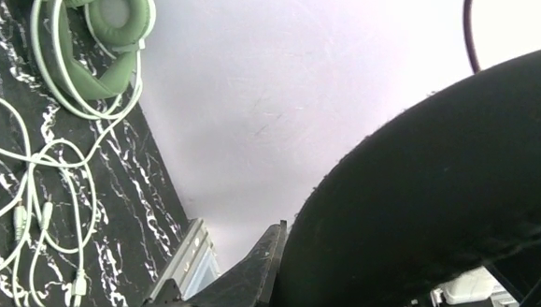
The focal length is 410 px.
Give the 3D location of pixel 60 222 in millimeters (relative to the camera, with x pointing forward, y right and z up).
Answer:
(478, -241, -80)

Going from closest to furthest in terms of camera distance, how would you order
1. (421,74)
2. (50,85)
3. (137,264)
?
(50,85), (137,264), (421,74)

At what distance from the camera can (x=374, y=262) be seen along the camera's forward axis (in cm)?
6.2

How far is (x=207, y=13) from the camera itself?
705 millimetres

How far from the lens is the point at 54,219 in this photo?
0.47m

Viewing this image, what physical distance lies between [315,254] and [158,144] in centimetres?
72.8

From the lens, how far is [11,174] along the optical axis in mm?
433

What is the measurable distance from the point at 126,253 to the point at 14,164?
0.661ft

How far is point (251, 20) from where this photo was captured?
2.298 ft

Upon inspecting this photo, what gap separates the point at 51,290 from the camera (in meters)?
0.44

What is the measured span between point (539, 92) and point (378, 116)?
686 millimetres

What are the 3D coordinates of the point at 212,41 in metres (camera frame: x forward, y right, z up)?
(0.718, -0.097, 0.190)

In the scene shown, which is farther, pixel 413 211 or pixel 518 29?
pixel 518 29

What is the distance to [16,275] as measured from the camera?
401mm

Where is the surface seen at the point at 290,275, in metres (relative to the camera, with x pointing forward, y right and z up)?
(0.076, 0.004, -0.023)

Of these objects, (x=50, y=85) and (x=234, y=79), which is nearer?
(x=50, y=85)

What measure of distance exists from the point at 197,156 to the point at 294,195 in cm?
20.1

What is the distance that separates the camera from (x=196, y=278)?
2.504 ft

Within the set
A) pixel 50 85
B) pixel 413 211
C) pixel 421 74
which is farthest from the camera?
pixel 421 74

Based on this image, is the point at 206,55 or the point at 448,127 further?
the point at 206,55

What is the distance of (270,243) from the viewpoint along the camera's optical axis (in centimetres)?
12.0

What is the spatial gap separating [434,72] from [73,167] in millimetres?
574
